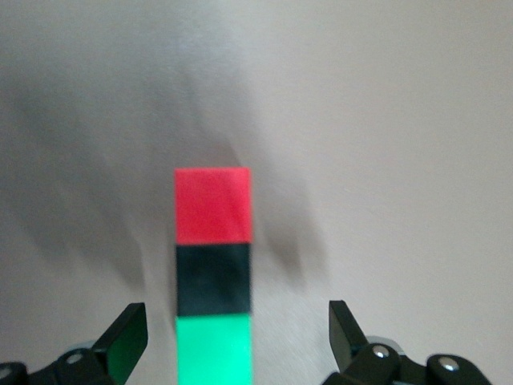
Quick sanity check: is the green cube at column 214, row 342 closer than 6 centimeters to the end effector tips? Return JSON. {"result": true}
